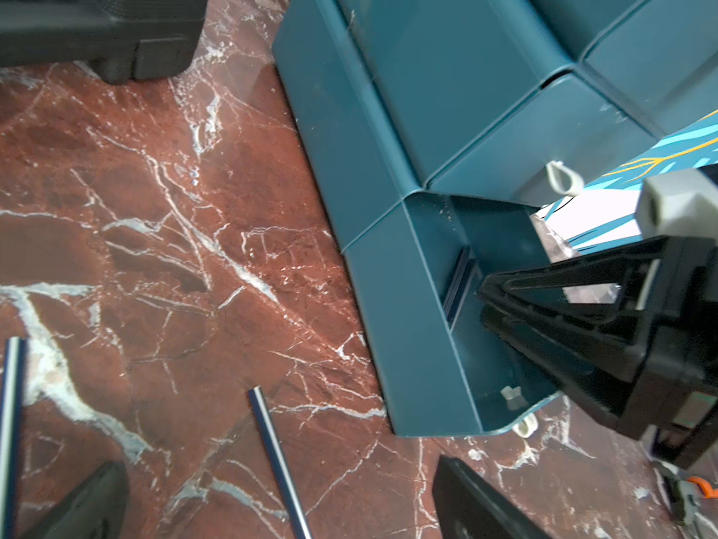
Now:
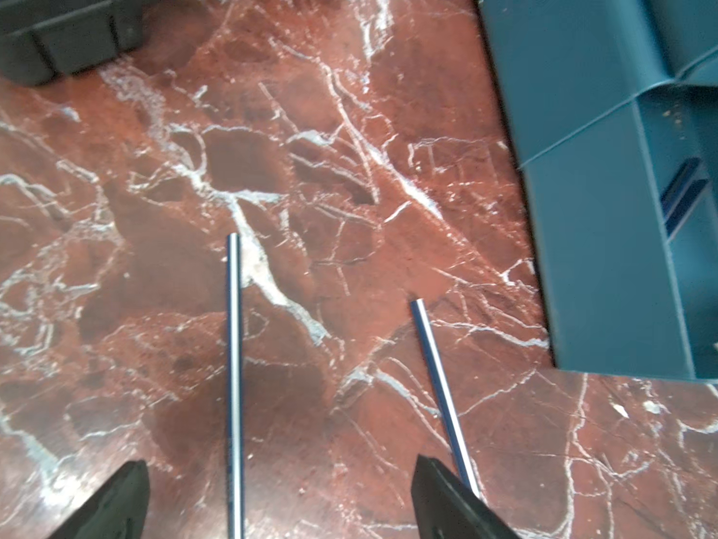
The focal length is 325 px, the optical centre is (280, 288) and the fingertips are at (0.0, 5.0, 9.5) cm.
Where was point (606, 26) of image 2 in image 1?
[376, 147]
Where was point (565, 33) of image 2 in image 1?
[353, 149]
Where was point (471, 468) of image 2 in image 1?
out of view
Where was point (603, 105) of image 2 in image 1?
[385, 204]
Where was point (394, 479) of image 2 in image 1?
out of view
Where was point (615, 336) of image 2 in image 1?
[428, 399]
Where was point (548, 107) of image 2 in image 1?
[352, 204]
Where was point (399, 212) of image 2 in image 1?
[233, 298]
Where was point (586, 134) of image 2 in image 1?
[379, 226]
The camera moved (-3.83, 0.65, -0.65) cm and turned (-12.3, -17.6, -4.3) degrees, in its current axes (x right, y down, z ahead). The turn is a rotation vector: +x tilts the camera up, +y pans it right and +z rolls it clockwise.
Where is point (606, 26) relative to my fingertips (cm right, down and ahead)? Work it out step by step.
Match in image 1: (376, 147)
Lens distortion: small
Without the rotation = (376, 147) rotated by (12.3, 17.6, 4.3) degrees = (543, 32)
Disparity in x = 543 - 606 = -63 px
Pixels from centre = 543 - 280 = 263 px
Depth = (focal length · move right - pixels from centre · move ahead) / disparity = (325 · (-3.83) - 263 · (-0.65)) / (-63) = (-1244.75 - (-170.95)) / (-63) = -1073.8 / (-63) = 17.0 cm
Right of the camera ≈ 17.1 cm
Down from the camera ≈ -12.8 cm
Offset = (right, down, depth) - fingertips = (17.1, -12.8, 17.0) - (0.0, 5.0, 9.5) = (17.1, -17.8, 7.5) cm
Would the fingertips close on that exact spot? no
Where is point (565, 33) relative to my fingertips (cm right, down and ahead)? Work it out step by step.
Match in image 1: (353, 149)
Lens distortion: small
Without the rotation = (353, 149) rotated by (12.3, 17.6, 4.3) degrees = (507, 39)
Disparity in x = 507 - 565 = -58 px
Pixels from centre = 507 - 280 = 227 px
Depth = (focal length · move right - pixels from centre · move ahead) / disparity = (325 · (-3.83) - 227 · (-0.65)) / (-58) = (-1244.75 - (-147.55)) / (-58) = -1097.2 / (-58) = 18.9 cm
Right of the camera ≈ 16.6 cm
Down from the camera ≈ -14.0 cm
Offset = (right, down, depth) - fingertips = (16.6, -14.0, 18.9) - (0.0, 5.0, 9.5) = (16.6, -19.0, 9.4) cm
Would the fingertips close on that exact spot? no
